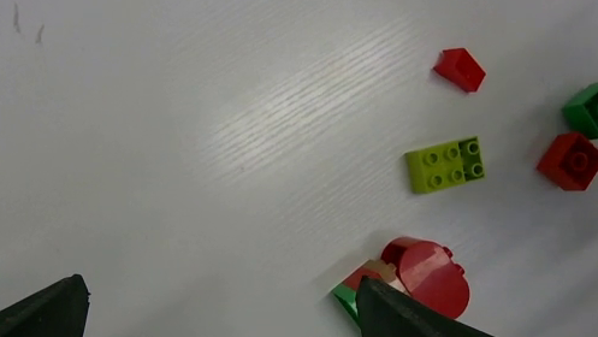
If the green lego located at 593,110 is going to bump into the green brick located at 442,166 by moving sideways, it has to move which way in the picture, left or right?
Left.
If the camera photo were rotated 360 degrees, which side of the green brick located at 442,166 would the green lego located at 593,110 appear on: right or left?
Right.
